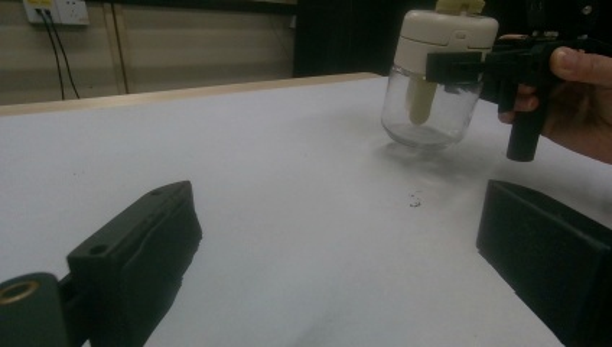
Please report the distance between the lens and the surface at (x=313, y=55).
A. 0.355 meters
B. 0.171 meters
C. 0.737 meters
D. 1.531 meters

D

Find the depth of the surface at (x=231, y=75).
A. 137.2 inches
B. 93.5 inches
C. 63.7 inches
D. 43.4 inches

C

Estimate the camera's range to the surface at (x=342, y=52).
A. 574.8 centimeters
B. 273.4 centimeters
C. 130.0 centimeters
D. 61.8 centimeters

C

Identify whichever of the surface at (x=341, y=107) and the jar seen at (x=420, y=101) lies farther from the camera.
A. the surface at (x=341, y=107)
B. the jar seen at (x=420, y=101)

A

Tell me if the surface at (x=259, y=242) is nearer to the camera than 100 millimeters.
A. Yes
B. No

B

